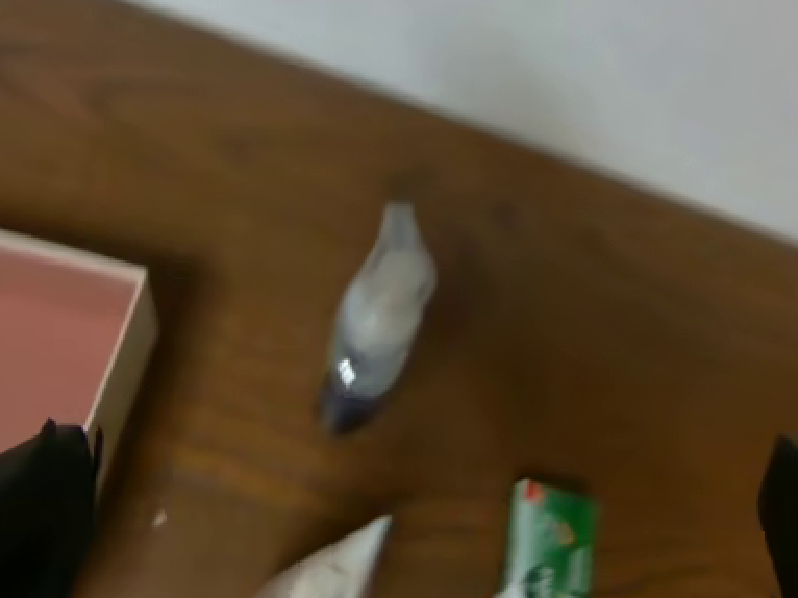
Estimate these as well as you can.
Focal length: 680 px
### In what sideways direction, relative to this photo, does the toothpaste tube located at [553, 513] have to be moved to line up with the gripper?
left

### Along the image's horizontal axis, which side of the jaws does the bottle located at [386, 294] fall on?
left

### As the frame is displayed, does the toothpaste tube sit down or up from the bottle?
down

